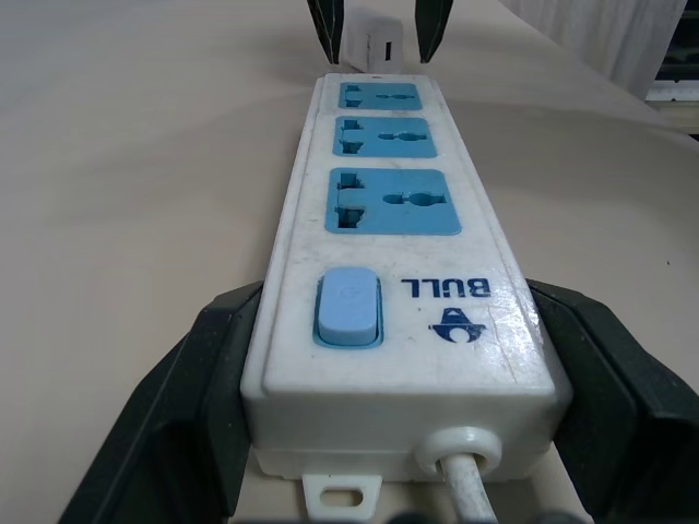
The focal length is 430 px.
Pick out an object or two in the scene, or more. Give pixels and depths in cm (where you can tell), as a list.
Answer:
- thin white cord (470,492)
- blue switch (347,309): 8.0 cm

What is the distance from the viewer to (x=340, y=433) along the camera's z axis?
0.078 m

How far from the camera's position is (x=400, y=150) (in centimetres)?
13.9

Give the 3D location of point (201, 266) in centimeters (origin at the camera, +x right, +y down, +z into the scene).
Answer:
(-5.1, 0.1, 14.7)

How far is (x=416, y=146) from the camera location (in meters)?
0.141

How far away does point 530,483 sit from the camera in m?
0.091

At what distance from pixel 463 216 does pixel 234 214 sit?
0.097 meters

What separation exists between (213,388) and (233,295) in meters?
0.028

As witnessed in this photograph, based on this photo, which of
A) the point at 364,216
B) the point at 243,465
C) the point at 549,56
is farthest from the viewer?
the point at 549,56

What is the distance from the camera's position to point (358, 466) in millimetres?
86

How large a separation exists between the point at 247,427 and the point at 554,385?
5.4 centimetres

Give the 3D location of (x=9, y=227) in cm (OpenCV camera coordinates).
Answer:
(-13.2, -1.4, 16.5)

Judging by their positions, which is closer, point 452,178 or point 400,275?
point 400,275

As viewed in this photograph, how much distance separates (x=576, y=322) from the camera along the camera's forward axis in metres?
0.073

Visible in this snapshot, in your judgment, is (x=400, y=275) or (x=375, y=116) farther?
(x=375, y=116)

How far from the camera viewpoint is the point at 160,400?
6.2 cm

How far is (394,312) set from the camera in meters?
0.084
